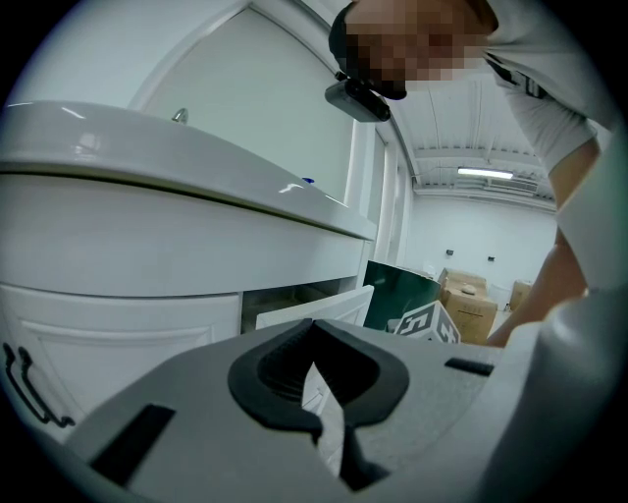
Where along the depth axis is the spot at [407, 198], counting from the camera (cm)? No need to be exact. I'd estimate 301 centimeters.
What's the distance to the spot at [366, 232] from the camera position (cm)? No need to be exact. The depth is 35 centimeters.
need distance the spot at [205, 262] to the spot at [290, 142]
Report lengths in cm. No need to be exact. Close to 105 centimeters.
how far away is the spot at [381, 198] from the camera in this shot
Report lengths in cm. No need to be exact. It's 222 centimeters away.
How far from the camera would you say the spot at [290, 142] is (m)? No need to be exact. Approximately 0.87 meters.
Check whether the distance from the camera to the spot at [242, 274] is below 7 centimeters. no
